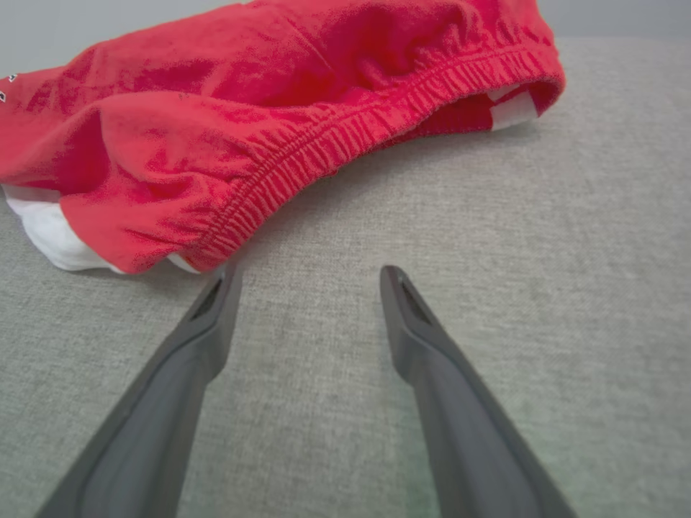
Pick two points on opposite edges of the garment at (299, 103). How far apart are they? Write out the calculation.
Real size ≈ 25.2 cm
Endpoints: (11, 206), (540, 19)
Size in pixels = √((540 - 11)² + (206 - 19)²) = 561 px
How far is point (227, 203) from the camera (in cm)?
10.8
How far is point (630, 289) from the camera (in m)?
0.11
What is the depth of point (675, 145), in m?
0.15
